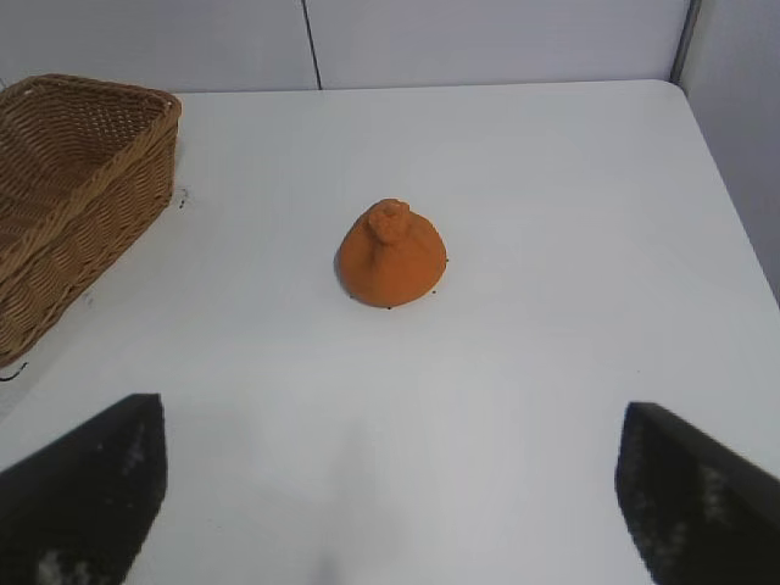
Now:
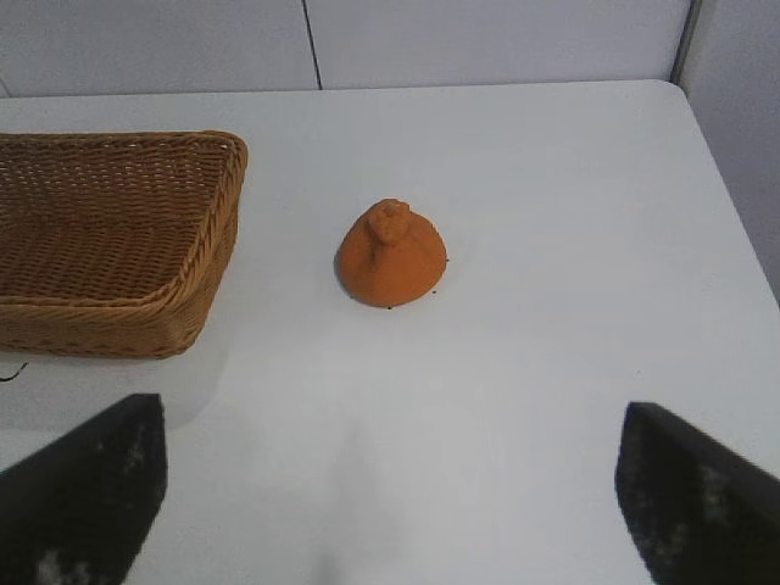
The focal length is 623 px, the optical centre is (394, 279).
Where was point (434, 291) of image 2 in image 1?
[434, 291]
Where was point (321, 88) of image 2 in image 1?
[320, 88]
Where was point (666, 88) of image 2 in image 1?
[666, 88]
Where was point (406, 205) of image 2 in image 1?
[406, 205]
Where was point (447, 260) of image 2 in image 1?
[447, 260]
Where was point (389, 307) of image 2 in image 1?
[389, 307]
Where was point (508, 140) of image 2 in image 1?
[508, 140]
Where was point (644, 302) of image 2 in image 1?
[644, 302]
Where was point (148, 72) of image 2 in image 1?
[147, 72]
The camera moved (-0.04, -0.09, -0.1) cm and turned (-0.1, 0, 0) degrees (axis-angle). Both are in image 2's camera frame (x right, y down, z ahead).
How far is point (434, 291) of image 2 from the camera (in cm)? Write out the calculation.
Same point in image 1: (434, 291)
Lens distortion: small
With the camera's turn undone = (434, 291) rotated by (0.1, 0, 0) degrees = (434, 290)
Disparity in y = 290 - 291 = -1 px, too small to triangulate
Depth by eye ≈ 48.7 cm
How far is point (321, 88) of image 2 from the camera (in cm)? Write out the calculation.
Same point in image 1: (320, 88)
Lens distortion: small
With the camera's turn undone = (320, 88) rotated by (0.1, 0, 0) degrees = (320, 87)
Disparity in x = 320 - 321 = -1 px, too small to triangulate
Depth by eye ≈ 72.0 cm
